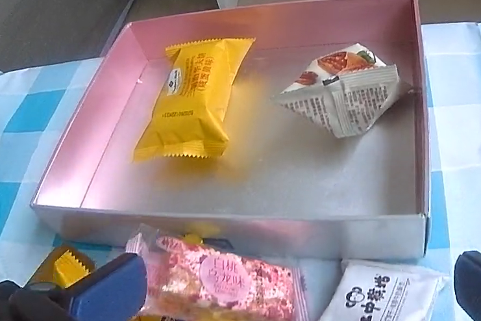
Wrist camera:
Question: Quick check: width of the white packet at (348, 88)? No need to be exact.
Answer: approx. 6 centimetres

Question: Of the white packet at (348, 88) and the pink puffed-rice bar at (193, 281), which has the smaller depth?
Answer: the pink puffed-rice bar

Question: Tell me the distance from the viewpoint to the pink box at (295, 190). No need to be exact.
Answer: approx. 31 centimetres

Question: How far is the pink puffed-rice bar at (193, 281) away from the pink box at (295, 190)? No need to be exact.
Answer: approx. 11 centimetres

